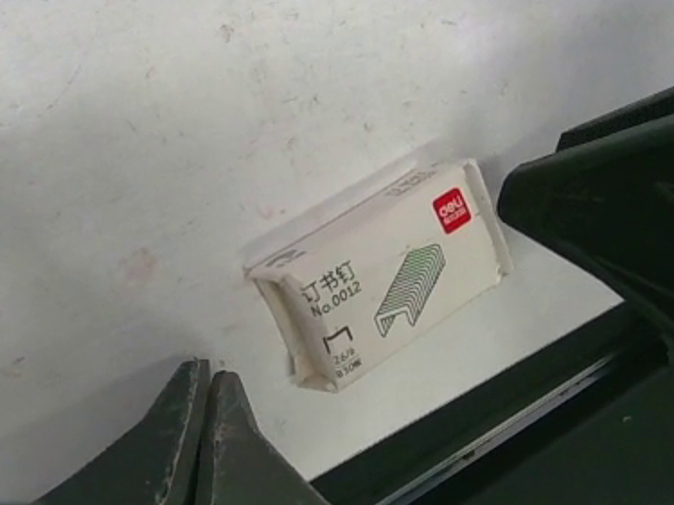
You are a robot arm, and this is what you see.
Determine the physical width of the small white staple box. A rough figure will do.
About 3 centimeters.
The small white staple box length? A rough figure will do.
About 6 centimeters.
